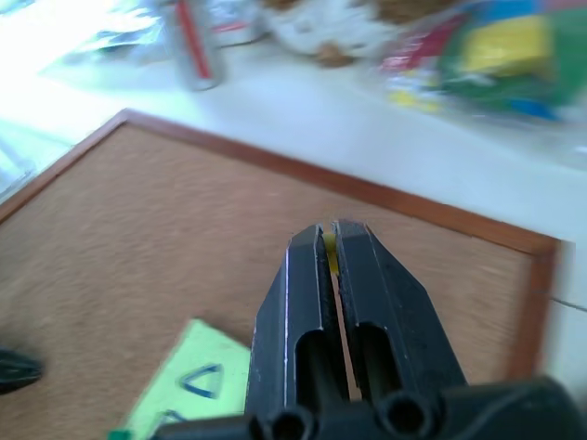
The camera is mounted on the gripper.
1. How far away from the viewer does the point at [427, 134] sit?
Around 30.4 centimetres.
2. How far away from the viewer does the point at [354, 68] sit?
Around 36.3 centimetres.
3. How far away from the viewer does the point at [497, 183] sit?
Around 27.1 centimetres.
